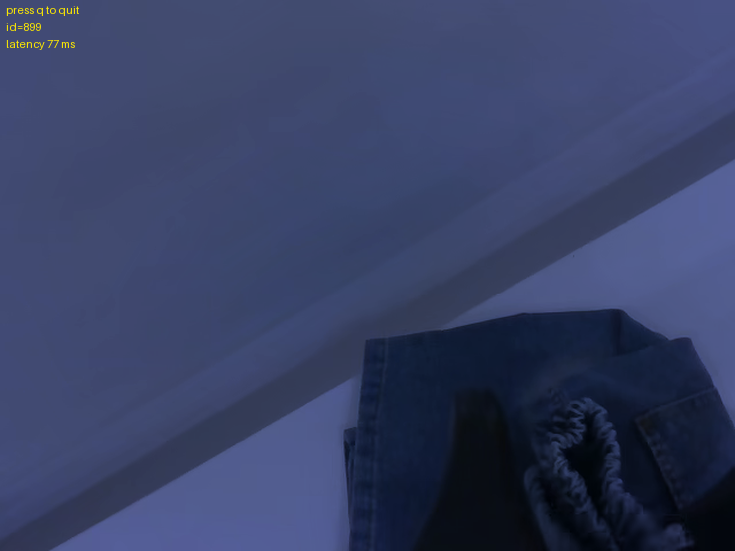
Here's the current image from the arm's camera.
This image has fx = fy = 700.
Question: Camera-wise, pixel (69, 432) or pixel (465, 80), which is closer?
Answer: pixel (465, 80)

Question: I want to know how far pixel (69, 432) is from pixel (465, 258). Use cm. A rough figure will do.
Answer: 33

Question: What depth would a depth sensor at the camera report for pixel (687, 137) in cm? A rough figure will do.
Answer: 60

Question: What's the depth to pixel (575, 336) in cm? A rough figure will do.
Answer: 55

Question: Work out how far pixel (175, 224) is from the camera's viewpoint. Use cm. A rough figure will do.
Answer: 40

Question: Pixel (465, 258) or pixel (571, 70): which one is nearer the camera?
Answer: pixel (571, 70)

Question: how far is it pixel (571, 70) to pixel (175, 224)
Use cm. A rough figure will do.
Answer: 27

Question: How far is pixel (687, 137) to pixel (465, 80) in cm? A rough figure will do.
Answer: 28

